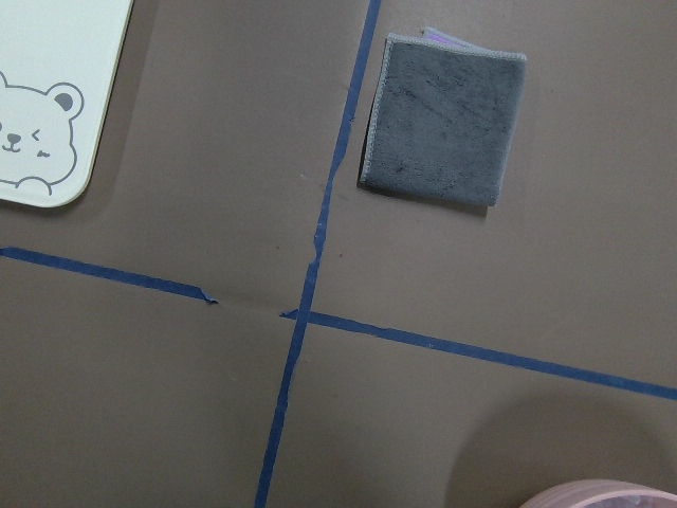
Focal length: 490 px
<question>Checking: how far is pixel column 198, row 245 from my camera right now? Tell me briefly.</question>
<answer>The depth is 42.1 centimetres.</answer>
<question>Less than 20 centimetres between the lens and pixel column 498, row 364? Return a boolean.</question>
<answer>false</answer>
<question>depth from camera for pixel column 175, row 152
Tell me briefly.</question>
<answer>Pixel column 175, row 152 sits about 42.6 centimetres away.</answer>
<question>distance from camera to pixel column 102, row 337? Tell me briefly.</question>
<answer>41.3 centimetres or so.</answer>
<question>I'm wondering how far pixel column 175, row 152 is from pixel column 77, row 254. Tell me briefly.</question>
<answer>Close to 12.0 centimetres.</answer>
